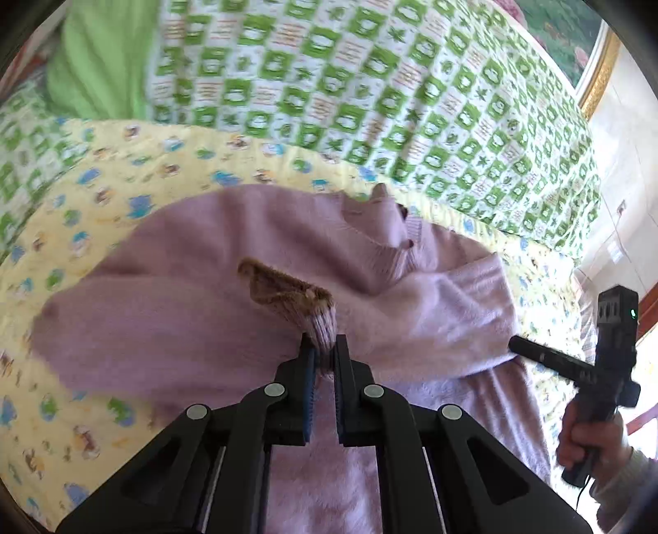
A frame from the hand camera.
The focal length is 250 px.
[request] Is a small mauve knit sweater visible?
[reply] yes
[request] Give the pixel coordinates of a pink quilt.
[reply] not visible
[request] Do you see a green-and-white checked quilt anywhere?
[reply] yes
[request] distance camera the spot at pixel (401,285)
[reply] 24.8 centimeters
